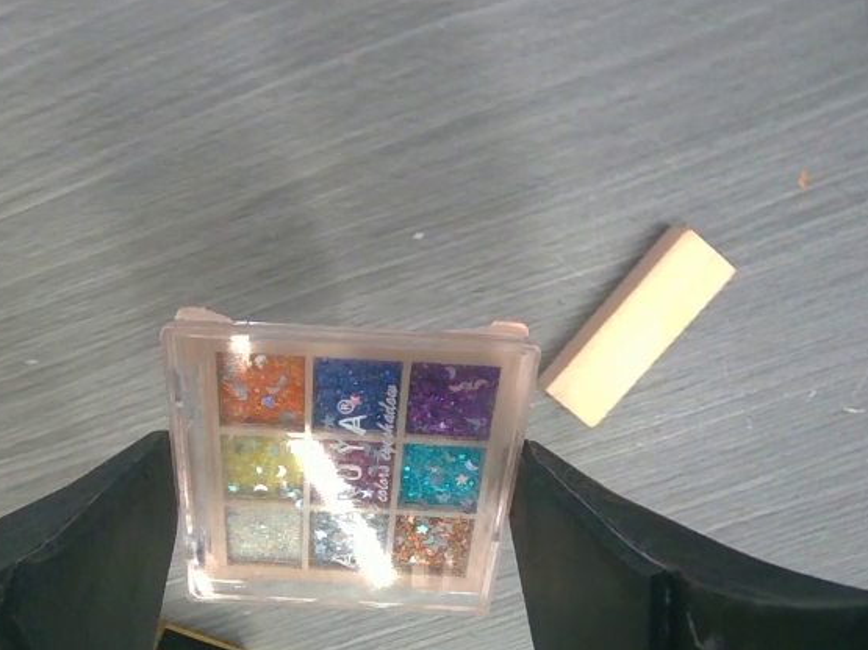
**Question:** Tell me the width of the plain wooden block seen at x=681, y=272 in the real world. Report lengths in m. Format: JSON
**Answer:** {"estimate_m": 0.027}

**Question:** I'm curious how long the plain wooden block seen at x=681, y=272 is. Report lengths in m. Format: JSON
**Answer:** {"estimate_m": 0.074}

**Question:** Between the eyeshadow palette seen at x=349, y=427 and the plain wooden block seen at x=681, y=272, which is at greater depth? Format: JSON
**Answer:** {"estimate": "plain wooden block"}

